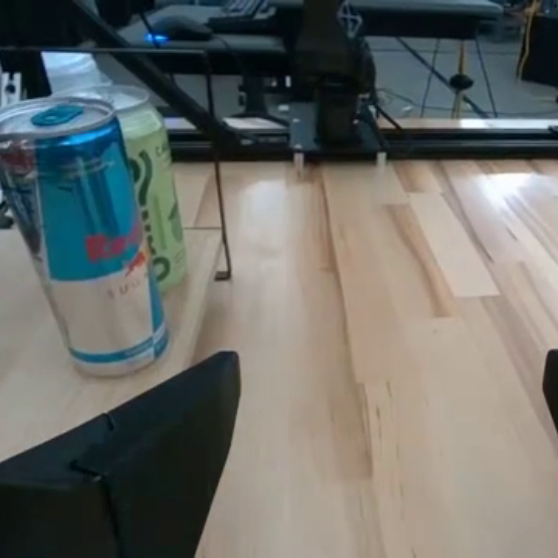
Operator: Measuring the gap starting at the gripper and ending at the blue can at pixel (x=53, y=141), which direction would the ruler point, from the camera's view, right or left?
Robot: left
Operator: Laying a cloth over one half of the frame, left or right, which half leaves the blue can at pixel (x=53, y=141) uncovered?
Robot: right
